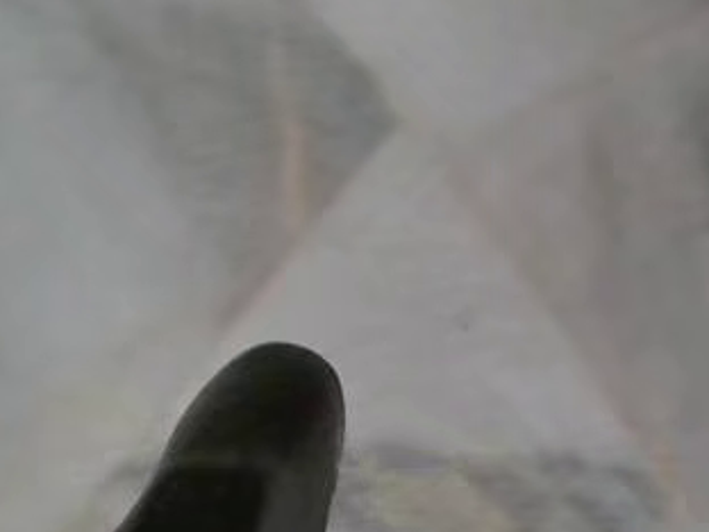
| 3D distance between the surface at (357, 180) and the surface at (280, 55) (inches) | 4.5 |
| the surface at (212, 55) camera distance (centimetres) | 73.2 |
